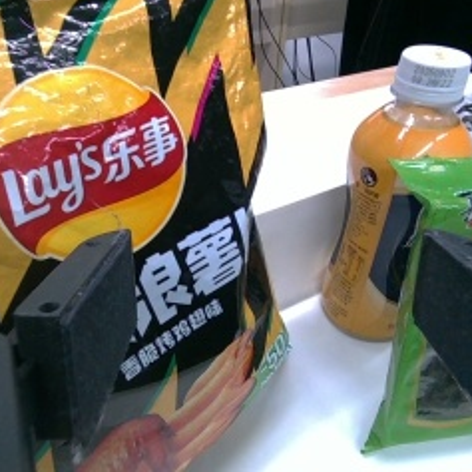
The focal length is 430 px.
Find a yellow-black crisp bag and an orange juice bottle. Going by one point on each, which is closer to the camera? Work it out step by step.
Yellow-black crisp bag: pixel (32, 122), depth: about 11.6 cm
Orange juice bottle: pixel (415, 128), depth: about 20.0 cm
Comparison: 11.6 < 20.0
Answer: yellow-black crisp bag
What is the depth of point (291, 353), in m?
0.262
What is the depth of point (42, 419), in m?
0.069
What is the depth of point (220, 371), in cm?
16.3
